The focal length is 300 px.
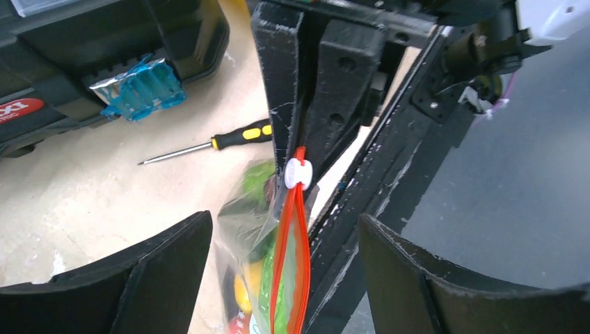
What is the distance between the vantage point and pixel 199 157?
0.403 metres

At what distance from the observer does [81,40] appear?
0.701 ft

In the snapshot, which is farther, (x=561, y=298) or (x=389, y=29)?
(x=389, y=29)

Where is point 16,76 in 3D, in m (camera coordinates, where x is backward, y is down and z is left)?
(-0.211, -0.065, 0.200)

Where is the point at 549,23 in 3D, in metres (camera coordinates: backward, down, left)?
(-0.309, -0.151, -0.261)

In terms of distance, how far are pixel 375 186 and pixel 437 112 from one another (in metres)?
0.154

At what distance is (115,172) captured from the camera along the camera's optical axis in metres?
0.381

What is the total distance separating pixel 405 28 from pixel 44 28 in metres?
0.224

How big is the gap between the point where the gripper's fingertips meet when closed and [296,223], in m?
0.012

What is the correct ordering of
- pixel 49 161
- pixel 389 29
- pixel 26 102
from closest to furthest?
1. pixel 389 29
2. pixel 26 102
3. pixel 49 161

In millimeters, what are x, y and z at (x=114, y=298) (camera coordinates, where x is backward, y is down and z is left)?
(-69, 30, 43)

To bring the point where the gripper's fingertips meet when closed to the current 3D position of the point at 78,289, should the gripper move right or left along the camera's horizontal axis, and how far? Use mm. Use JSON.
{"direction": "left", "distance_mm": 36}

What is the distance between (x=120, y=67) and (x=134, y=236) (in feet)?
0.736

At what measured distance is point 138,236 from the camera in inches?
15.17

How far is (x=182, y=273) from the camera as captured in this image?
4.34 inches

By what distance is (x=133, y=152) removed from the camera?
0.386 metres

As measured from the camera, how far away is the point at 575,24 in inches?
11.79

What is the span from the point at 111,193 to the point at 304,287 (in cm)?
33.3

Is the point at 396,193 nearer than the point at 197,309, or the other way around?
the point at 197,309

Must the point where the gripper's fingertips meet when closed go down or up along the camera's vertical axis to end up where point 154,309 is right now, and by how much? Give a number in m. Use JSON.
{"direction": "down", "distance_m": 0.018}

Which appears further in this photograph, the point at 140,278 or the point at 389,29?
the point at 389,29

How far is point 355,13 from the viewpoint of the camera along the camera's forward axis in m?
0.111

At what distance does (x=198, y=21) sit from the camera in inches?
9.70

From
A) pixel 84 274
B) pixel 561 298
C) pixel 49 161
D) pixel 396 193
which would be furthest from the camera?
pixel 396 193

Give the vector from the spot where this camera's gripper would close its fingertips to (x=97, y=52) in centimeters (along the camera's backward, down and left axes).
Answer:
(-8.3, -11.4, 15.0)

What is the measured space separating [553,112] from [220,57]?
567 mm

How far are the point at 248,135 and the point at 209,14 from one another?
16.2 centimetres
